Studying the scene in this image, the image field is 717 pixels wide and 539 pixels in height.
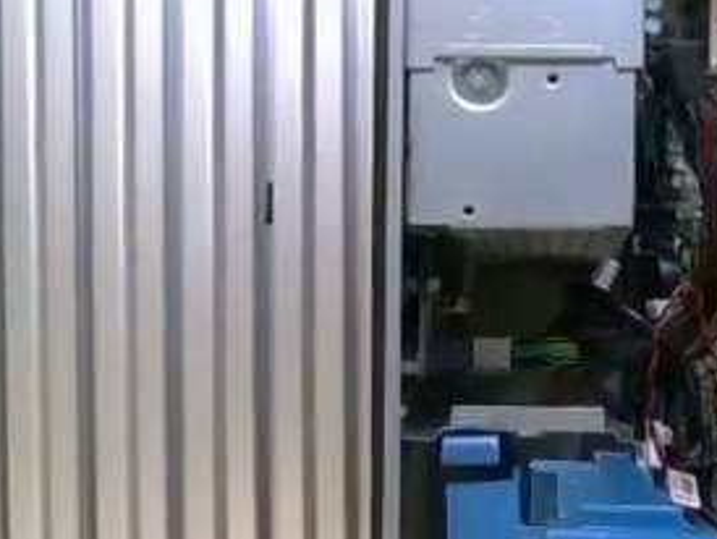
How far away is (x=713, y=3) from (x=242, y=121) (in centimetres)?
20.2

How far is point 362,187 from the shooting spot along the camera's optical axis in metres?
0.458

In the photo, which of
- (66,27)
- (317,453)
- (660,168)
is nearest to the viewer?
(660,168)

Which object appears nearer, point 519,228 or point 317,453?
point 519,228

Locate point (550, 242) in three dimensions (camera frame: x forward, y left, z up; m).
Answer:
(0.317, -0.059, 0.008)

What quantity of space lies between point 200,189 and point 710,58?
22.0cm

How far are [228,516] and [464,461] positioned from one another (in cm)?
19.1

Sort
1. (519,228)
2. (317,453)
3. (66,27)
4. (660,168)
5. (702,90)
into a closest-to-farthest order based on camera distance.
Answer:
(519,228), (702,90), (660,168), (317,453), (66,27)

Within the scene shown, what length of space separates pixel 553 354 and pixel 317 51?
182 mm

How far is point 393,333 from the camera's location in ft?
0.926

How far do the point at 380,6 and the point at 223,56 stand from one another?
0.627ft

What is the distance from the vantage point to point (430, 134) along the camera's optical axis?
28.9 cm

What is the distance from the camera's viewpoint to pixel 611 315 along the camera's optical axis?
364 millimetres

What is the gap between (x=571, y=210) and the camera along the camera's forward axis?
0.282m

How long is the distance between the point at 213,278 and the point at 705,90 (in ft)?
0.722

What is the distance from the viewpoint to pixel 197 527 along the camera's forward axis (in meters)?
0.453

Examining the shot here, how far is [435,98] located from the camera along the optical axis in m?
0.289

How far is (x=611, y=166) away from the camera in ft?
0.922

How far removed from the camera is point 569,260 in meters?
0.379

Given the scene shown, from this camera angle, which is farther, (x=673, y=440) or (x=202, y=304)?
(x=202, y=304)

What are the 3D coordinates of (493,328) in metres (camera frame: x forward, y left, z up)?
(0.416, -0.054, -0.024)

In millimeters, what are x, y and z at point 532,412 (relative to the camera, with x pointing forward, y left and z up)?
(291, -49, -41)

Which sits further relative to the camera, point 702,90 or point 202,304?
point 202,304
